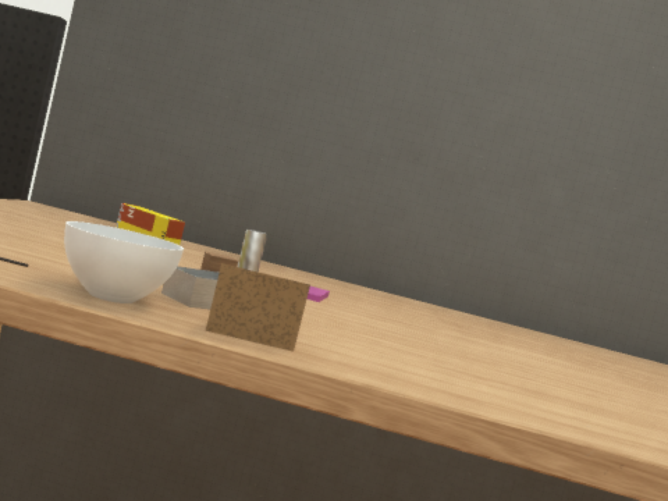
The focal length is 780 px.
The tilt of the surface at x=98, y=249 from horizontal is 80 degrees.
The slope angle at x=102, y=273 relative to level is 58 degrees.
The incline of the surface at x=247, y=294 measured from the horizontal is 90 degrees.
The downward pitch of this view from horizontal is 3 degrees.
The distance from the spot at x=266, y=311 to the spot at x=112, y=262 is 5.1 inches.
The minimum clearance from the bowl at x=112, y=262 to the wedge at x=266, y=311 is 1.8 inches.
